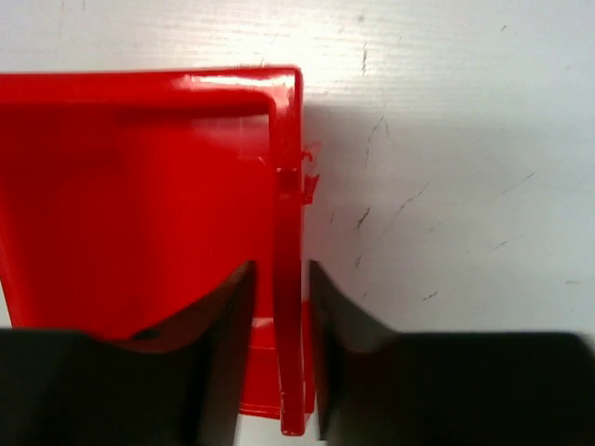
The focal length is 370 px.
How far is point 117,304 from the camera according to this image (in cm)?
20.0

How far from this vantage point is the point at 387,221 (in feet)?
0.651

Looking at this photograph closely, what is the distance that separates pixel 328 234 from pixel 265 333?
6.8cm

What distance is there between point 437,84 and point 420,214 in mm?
66

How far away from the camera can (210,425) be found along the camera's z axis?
0.076m

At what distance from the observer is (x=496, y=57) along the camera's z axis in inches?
6.67

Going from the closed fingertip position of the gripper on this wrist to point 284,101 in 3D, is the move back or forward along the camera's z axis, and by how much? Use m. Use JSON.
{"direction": "back", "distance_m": 0.043}

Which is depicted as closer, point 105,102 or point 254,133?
point 105,102

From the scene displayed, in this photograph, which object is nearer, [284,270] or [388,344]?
[388,344]

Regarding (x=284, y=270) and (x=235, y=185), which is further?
(x=235, y=185)

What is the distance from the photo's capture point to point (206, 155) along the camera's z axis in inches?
7.37

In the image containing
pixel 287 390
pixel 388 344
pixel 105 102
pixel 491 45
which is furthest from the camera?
pixel 491 45

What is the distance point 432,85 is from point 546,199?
84 millimetres

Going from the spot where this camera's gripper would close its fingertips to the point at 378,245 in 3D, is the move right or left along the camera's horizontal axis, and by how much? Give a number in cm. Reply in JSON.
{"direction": "right", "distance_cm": 5.1}

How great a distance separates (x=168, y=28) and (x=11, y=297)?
0.146m

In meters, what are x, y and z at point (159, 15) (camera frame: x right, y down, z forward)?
(-0.069, -0.106, 0.179)

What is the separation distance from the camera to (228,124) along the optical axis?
181 millimetres

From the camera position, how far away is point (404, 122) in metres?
0.182

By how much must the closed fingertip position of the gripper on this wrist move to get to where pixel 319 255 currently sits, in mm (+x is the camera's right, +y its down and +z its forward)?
(19, -1, 59)

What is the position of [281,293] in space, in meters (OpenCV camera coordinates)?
(-0.006, 0.022, 0.125)

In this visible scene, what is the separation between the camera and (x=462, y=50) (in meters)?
0.170

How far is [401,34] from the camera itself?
0.560 feet

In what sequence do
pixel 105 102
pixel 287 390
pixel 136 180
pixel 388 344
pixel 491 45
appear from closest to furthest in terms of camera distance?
pixel 388 344 < pixel 105 102 < pixel 287 390 < pixel 491 45 < pixel 136 180

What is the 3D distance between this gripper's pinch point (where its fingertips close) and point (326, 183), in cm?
6.5

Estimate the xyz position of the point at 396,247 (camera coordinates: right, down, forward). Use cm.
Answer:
(5.5, 1.1, 20.2)

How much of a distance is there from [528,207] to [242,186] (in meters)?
0.150

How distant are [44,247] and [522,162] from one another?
0.771 feet
